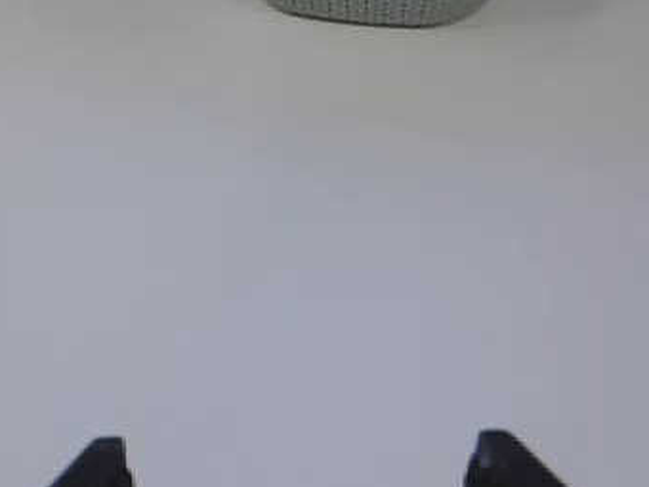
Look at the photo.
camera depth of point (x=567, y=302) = 39.6 cm
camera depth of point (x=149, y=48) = 50.1 cm
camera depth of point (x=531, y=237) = 41.8 cm
